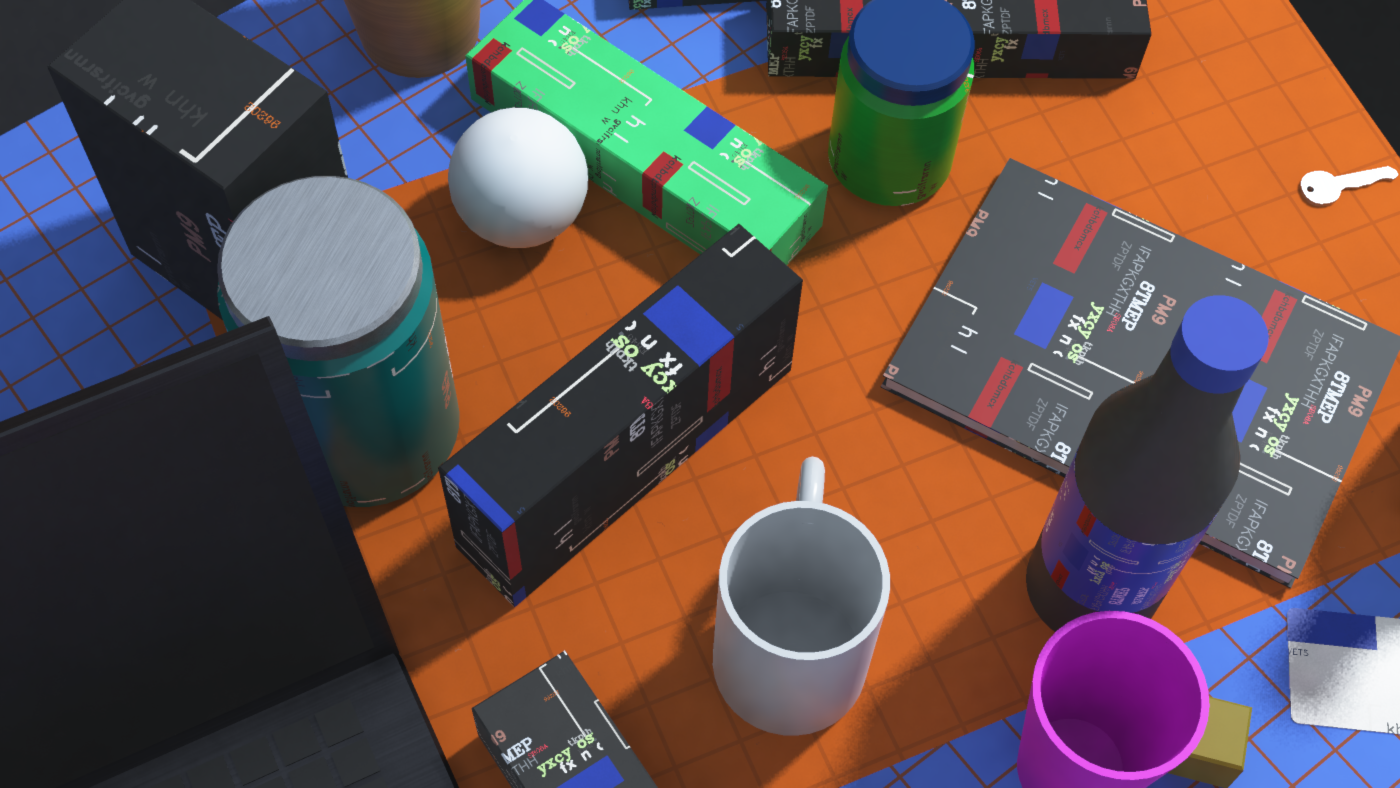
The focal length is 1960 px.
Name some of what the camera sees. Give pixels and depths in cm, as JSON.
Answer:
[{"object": "jar", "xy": [900, 99], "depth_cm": 89.6}, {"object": "cup", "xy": [1111, 705], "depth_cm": 83.0}]

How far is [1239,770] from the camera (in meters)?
0.82

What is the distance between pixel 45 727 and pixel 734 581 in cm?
28.5

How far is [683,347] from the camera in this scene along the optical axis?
838 millimetres

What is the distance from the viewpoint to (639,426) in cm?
83.1

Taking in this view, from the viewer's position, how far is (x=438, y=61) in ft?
3.27

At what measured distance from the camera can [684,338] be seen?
2.757 feet

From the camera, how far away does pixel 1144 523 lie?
0.75 m

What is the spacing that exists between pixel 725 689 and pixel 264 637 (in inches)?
7.70

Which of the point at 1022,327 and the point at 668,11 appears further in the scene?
the point at 668,11

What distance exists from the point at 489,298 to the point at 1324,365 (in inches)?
15.67

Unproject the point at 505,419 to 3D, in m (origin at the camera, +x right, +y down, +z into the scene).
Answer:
(-0.081, 0.011, 0.821)

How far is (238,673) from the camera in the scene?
0.81 metres

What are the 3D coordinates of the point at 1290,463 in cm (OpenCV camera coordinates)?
(27.1, 3.2, 90.1)

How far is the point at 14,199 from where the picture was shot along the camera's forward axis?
3.171 feet

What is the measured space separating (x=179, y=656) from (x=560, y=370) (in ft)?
0.64

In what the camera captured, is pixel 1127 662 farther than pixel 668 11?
No

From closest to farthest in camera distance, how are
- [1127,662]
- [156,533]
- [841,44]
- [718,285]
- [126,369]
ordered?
[156,533] < [1127,662] < [718,285] < [126,369] < [841,44]
